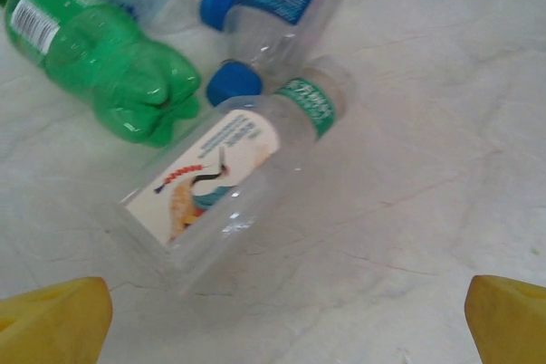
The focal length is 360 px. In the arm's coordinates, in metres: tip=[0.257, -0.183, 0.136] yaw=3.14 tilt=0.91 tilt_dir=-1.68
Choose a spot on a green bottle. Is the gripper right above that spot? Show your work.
Green bottle: at (99, 57)
Where the gripper would land: (258, 315)
Offset right in the image ≈ -0.092 m
Offset up in the image ≈ 0.125 m
Image right, in the arm's axes = (cos(yaw), sin(yaw)) = (cos(3.14), sin(3.14)) = (-1.000, 0.002)
Image up, in the arm's axes = (-sin(yaw), cos(yaw)) = (-0.002, -1.000)
Move = offset right × image right + offset up × image up = -0.092 × (-1.000, 0.002) + 0.125 × (-0.002, -1.000) = (0.092, -0.125) m
Goal = tip + move = (0.257, -0.183) + (0.092, -0.125) = (0.349, -0.308) m
Distance to move = √(0.092² + (-0.125)²) = 0.155 m
Lined up (within 0.02 m)? 0.155 ≥ 0.02, so no
